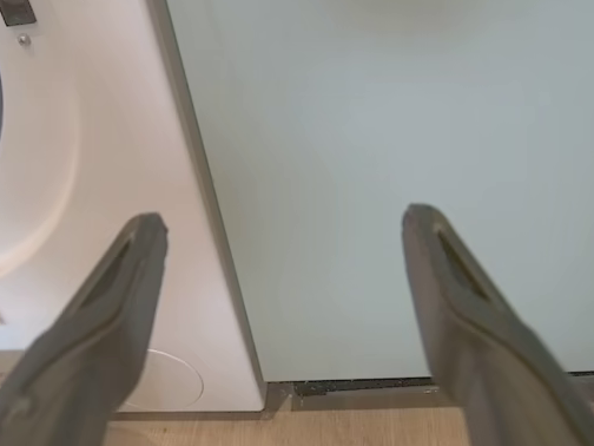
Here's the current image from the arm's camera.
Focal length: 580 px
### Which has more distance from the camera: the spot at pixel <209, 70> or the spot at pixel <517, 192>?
Of the two, the spot at pixel <517, 192> and the spot at pixel <209, 70>, the farther is the spot at pixel <517, 192>.

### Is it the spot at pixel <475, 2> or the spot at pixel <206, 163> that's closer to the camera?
Between the spot at pixel <206, 163> and the spot at pixel <475, 2>, the nearer to the camera turns out to be the spot at pixel <475, 2>.

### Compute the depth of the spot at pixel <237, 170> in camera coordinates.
Looking through the camera, the spot at pixel <237, 170> is about 43.8 centimetres away.

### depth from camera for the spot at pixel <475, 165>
The camera depth at the spot at pixel <475, 165> is 42.6 centimetres.

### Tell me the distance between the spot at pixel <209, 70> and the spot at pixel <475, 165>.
Straight-line distance, the spot at pixel <209, 70> to the spot at pixel <475, 165>: 20.6 centimetres.

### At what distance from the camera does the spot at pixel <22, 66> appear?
The spot at pixel <22, 66> is at a depth of 40.8 centimetres.

